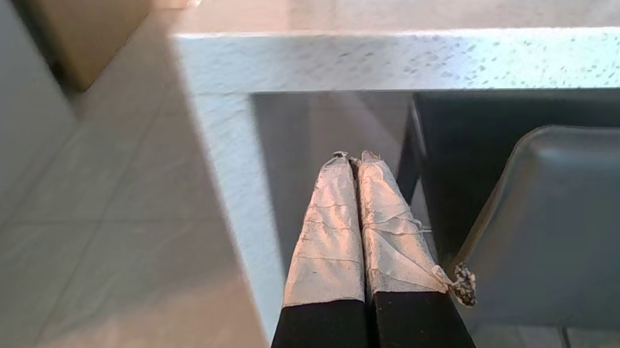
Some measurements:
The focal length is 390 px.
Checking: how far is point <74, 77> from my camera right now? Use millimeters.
1887
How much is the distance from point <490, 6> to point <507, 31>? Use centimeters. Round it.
4
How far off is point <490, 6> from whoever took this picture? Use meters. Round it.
0.25
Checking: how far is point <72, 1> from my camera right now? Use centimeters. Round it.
186
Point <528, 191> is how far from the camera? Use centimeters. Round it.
28
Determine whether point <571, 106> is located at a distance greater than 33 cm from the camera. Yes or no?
Yes.
